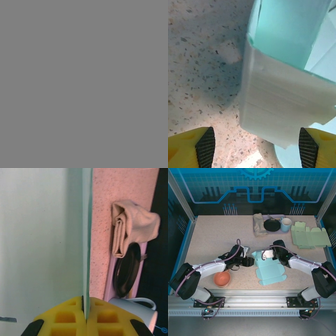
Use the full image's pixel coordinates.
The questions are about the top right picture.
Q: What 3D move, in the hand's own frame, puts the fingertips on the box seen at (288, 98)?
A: The fingertips need to go 0.6in to the right, 0.9in up and 0.1in forward.
